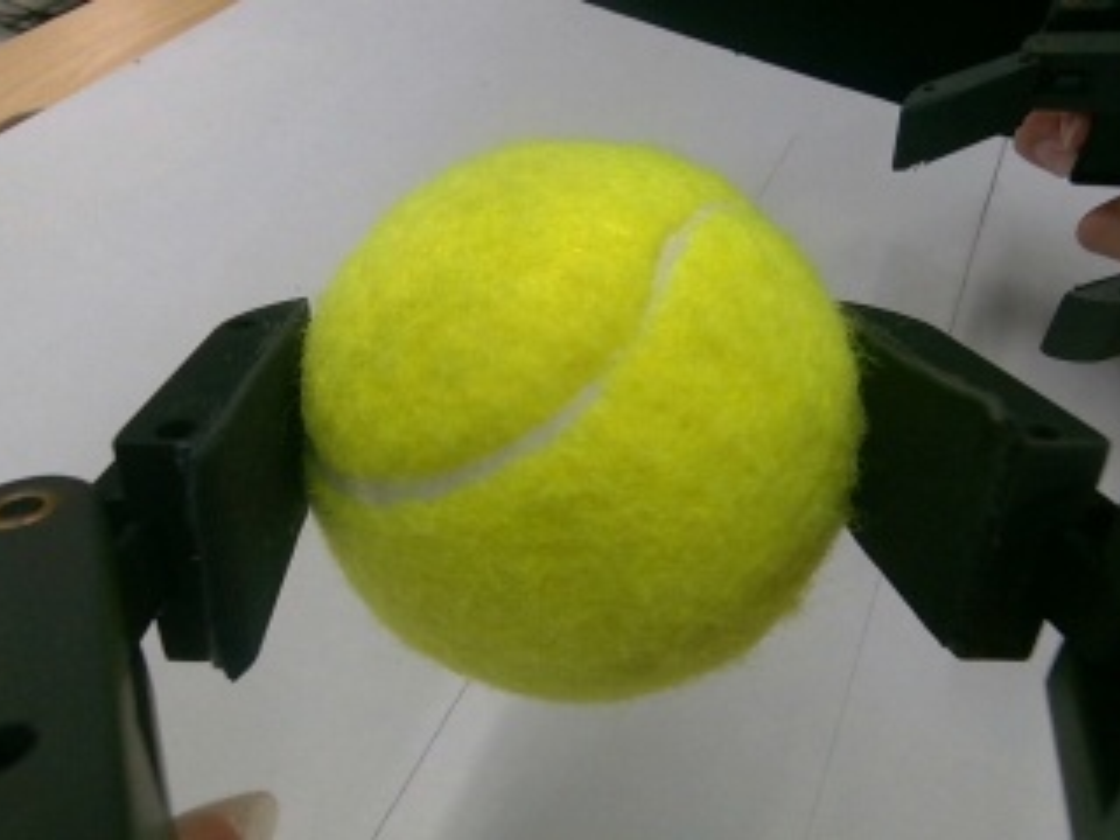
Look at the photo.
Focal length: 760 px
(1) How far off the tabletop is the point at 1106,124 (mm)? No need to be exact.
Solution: 91 mm
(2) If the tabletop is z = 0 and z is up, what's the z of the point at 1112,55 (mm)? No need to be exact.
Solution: 110 mm
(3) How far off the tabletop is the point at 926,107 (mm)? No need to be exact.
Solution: 92 mm
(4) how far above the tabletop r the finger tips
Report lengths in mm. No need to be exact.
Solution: 122 mm
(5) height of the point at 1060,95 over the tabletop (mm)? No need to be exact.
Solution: 98 mm
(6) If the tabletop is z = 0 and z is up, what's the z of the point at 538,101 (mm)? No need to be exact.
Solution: 0 mm
